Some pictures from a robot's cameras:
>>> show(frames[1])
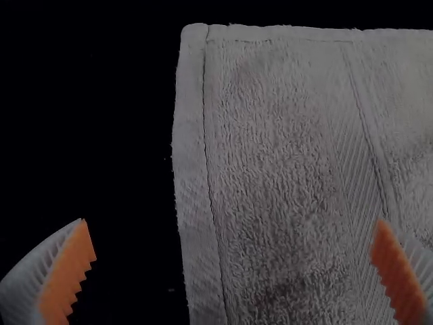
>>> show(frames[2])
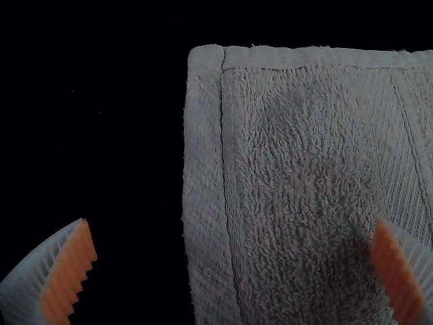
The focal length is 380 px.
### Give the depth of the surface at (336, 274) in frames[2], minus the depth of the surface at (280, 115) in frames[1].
-4.5 cm

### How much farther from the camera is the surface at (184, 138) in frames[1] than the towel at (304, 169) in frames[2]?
2.8 cm

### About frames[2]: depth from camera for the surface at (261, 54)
about 14.1 cm

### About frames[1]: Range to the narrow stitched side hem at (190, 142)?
about 15.4 cm

